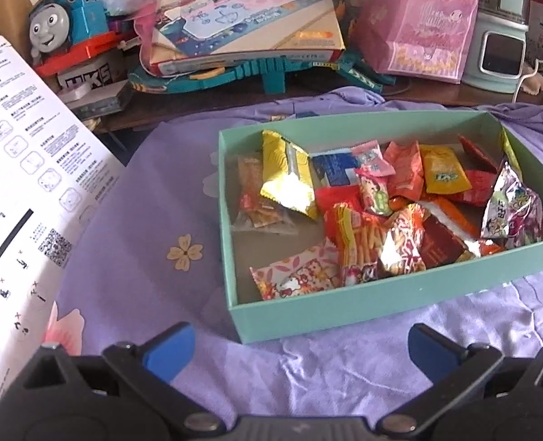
Is distance camera to pixel (478,379) smaller than 10 cm? yep
How far is it from the blue toy train @ (67,23) over to the purple grape candy bag @ (512,207) in centimetres? Digits only. 73
From this vantage point, how far off is the toy board box @ (242,27) in centimetres? Digits only. 49
How far would I have to move to get from pixel (508,11) to the teal box @ (386,302) in a straight line in centimetres? Digits only. 66
